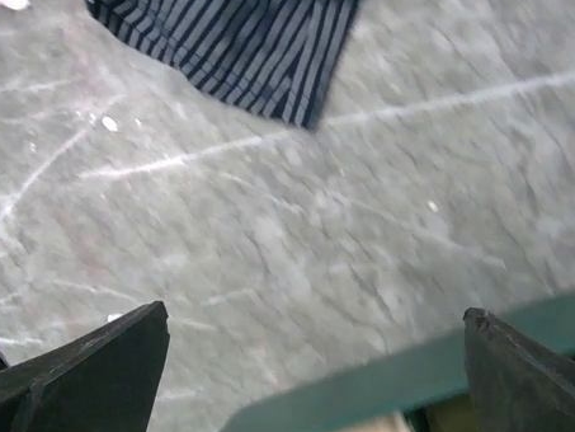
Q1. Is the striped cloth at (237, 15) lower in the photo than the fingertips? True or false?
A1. False.

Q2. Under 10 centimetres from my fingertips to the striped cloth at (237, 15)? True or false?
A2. False.

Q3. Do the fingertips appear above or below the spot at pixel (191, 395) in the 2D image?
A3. Above.

